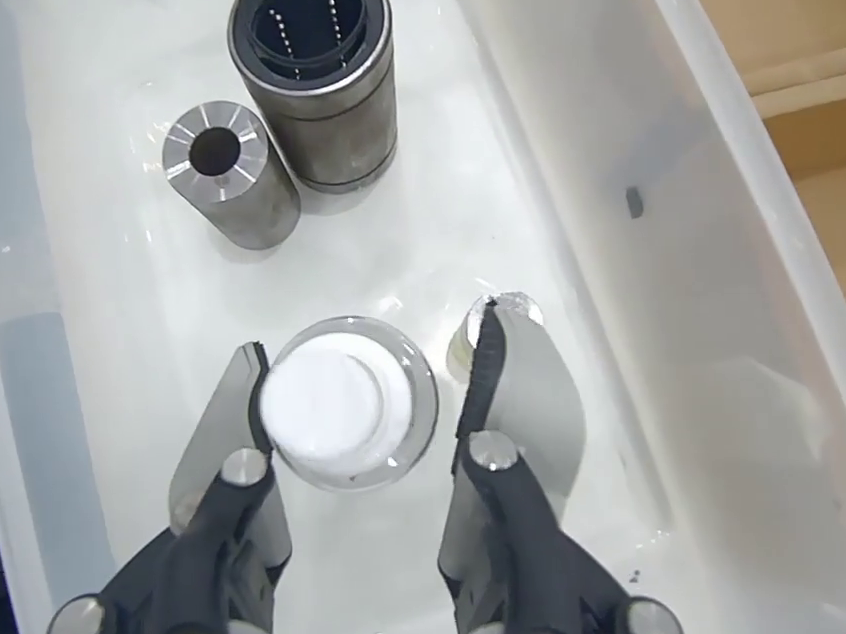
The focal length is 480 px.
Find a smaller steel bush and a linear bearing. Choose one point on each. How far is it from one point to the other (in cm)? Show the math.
Smaller steel bush: pixel (229, 177), depth ≈ 16.4 cm
Linear bearing: pixel (319, 78), depth ≈ 14.8 cm
Difference across the image ≈ 4.2 cm
Depth difference = 16.4 - 14.8 = 1.6 cm
Total distance = √(difference across the image² + depth difference²) = √(4.2² + 1.6²) = 4.5 cm
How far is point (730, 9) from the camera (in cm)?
20.8
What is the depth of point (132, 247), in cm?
21.2
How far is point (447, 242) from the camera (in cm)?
20.8
